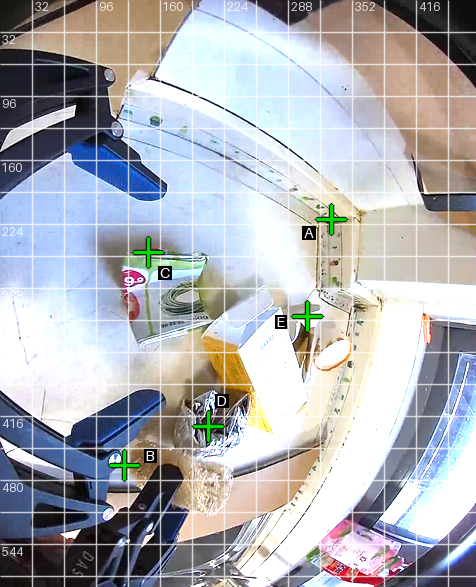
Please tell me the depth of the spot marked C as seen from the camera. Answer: The camera is 5.2 inches from the spot marked C.
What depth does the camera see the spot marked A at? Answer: 9.7 inches.
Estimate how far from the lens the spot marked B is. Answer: Approximately 5.5 inches.
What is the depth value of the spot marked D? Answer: It's about 5.6 inches away.
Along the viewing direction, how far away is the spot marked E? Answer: The camera is 7.1 inches from the spot marked E.
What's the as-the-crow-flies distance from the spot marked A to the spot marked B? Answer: roughly 13.5 inches
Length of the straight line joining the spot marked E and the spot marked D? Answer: Best guess: 4.6 inches.
